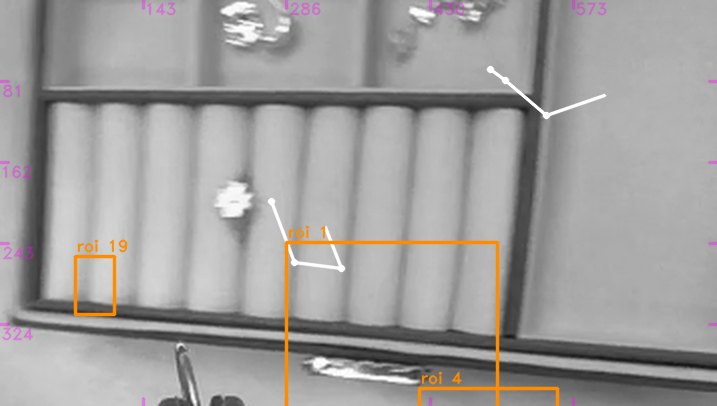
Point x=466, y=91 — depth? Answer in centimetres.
25.2

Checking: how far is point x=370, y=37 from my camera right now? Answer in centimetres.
26.5

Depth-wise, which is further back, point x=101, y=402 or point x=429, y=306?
point x=101, y=402

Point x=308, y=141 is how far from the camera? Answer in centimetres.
26.1

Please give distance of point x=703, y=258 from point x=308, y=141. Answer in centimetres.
11.5

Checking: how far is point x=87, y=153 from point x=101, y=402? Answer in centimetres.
10.5

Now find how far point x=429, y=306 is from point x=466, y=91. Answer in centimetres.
6.0

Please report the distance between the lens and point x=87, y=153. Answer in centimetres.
26.7

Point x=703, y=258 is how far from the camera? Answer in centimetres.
26.0

